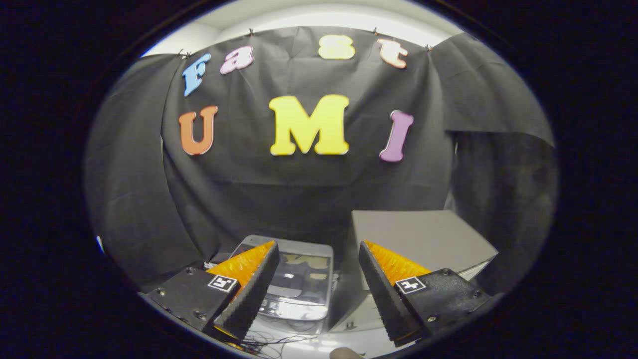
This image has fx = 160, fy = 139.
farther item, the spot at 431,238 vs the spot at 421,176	the spot at 421,176
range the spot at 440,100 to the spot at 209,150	1.296 m
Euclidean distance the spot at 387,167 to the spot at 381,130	0.211 m
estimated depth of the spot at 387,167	0.745 m
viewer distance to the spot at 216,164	0.712 m
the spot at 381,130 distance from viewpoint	0.686 m
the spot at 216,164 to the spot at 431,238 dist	0.951 m
